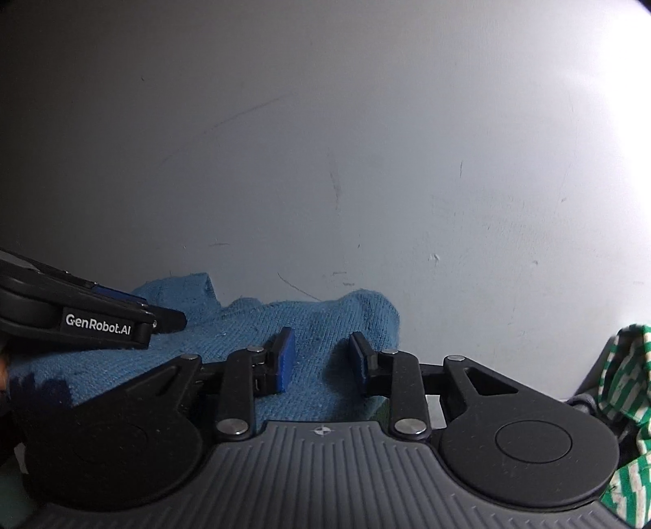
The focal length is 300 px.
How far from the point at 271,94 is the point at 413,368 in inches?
9.55

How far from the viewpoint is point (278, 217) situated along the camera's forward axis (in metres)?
0.266

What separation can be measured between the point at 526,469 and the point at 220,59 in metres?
0.328

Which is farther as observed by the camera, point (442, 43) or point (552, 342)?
point (552, 342)

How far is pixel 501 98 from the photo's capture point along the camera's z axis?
192mm

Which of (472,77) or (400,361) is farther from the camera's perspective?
(472,77)

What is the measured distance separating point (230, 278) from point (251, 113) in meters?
0.161

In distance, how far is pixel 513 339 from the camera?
25.5 cm

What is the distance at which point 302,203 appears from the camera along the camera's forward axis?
0.847ft

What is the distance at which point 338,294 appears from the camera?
27.7cm

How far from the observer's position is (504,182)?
21.6cm

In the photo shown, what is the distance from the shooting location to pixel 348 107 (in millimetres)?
224

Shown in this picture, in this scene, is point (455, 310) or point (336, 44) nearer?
point (336, 44)

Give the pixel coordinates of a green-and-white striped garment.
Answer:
(627, 366)

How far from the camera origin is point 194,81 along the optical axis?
23.8 centimetres

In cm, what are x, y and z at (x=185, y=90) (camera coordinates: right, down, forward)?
(-13.6, -17.1, 24.2)

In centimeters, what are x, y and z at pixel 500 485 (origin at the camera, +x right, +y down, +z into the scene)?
(3.0, 3.8, 3.4)

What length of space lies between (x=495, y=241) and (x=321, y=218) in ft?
0.511
